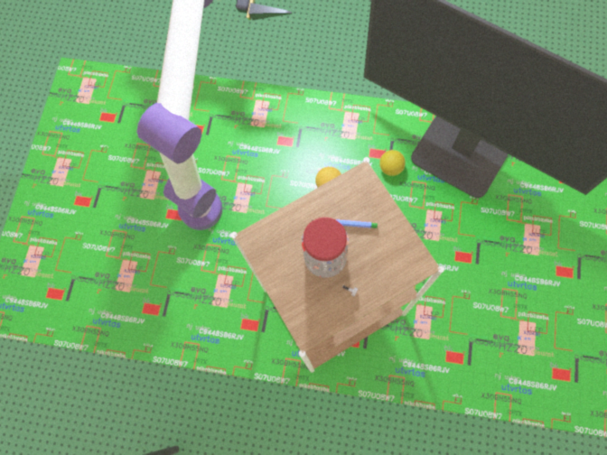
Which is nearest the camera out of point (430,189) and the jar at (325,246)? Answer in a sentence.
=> In the comparison between point (430,189) and the jar at (325,246), the closer to the camera is the jar at (325,246).
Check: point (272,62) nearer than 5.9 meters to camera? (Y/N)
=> Y
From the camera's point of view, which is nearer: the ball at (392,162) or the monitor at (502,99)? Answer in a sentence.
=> Measured from the camera, the closer of the ball at (392,162) and the monitor at (502,99) is the monitor.
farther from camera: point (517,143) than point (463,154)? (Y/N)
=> N
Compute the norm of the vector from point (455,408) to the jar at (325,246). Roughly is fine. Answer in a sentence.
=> The direct distance between point (455,408) and the jar at (325,246) works out to 0.7 meters.
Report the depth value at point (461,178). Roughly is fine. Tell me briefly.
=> Point (461,178) sits 1.5 meters from the camera.
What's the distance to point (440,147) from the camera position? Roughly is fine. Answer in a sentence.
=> From the look of it, point (440,147) is 1.5 meters from the camera.
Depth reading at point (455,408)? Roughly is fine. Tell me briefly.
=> The depth of point (455,408) is 1.3 meters.
